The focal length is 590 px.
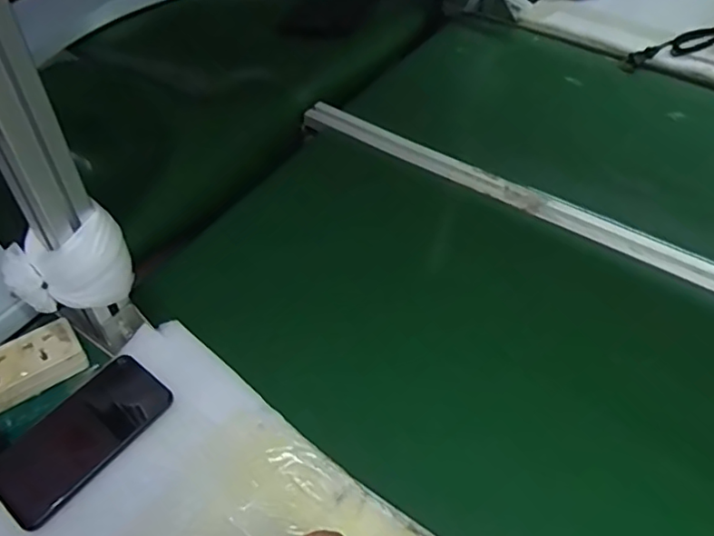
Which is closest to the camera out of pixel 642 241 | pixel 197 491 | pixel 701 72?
pixel 197 491

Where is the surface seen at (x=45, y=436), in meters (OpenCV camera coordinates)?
(-0.274, 0.148, 0.500)

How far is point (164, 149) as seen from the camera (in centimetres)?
81.0

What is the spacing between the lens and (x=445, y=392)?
811mm

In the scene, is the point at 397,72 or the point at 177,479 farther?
the point at 397,72

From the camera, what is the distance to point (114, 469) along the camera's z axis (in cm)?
49.9

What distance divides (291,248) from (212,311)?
0.124 metres

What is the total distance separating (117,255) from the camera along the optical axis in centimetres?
50.2

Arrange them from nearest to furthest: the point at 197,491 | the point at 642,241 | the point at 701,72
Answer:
the point at 197,491
the point at 642,241
the point at 701,72

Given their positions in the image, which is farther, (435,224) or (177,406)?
(435,224)

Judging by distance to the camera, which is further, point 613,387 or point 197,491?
point 613,387

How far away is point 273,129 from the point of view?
33.93 inches

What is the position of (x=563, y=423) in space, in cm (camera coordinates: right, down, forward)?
(26.4, 20.0, 78.1)

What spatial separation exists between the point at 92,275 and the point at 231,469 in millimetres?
207

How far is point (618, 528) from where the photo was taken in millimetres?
735

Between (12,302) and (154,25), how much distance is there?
0.745m

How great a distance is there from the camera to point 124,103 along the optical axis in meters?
0.821

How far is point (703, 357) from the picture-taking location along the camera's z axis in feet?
2.399

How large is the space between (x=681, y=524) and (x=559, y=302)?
0.284 m

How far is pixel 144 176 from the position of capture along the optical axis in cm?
77.1

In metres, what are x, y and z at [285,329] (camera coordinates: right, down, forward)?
(-0.093, 0.079, 0.761)

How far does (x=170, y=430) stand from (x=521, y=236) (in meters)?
0.480

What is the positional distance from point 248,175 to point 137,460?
42.4cm
